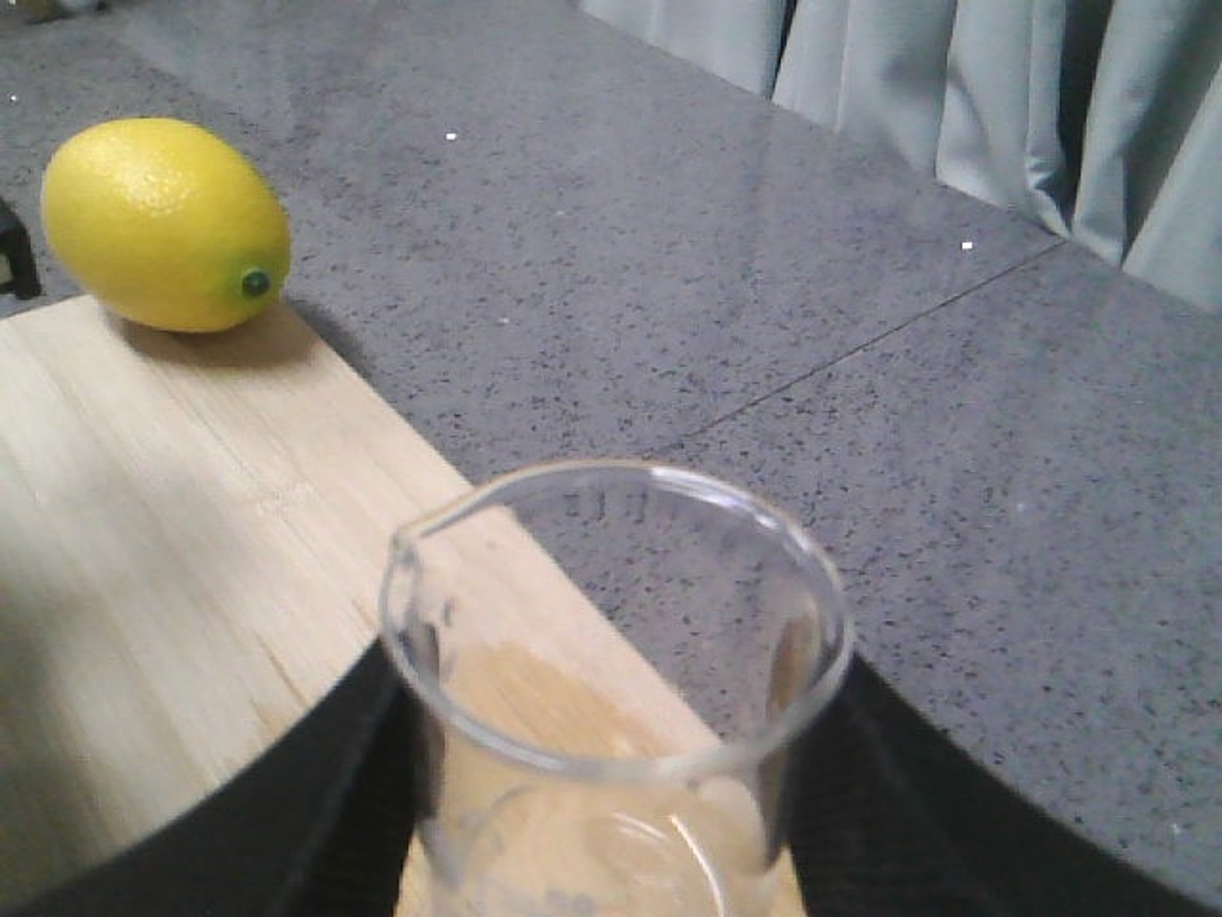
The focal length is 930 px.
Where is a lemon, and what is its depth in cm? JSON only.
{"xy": [163, 220], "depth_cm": 27.4}
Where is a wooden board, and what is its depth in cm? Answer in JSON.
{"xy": [205, 491], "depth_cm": 26.5}
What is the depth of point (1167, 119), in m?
0.41
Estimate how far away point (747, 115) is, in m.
0.56
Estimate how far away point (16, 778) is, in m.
0.20
